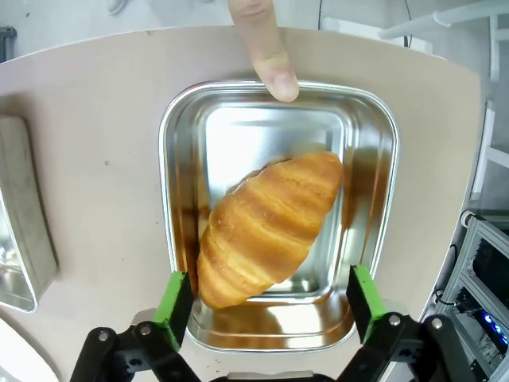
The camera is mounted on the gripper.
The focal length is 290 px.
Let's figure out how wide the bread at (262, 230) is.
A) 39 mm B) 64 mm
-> B) 64 mm
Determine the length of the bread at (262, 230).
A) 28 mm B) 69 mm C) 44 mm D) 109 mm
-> D) 109 mm
